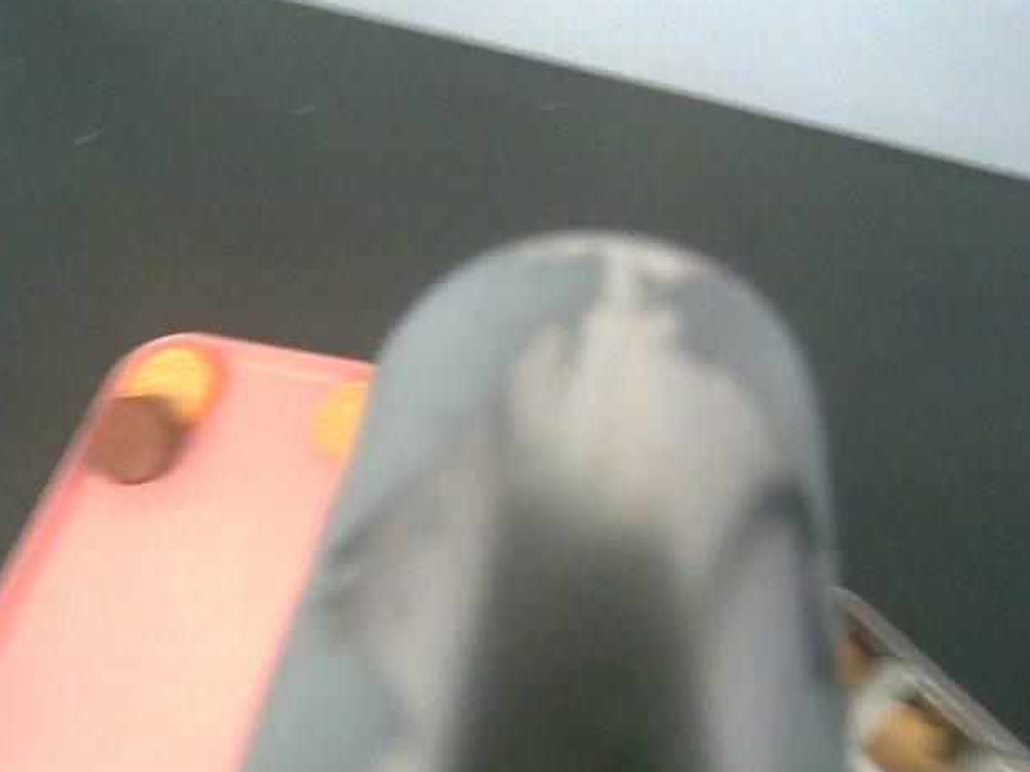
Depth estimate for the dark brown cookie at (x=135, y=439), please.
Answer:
Roughly 35.3 centimeters from the viewpoint.
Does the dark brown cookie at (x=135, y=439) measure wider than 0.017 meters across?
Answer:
Yes
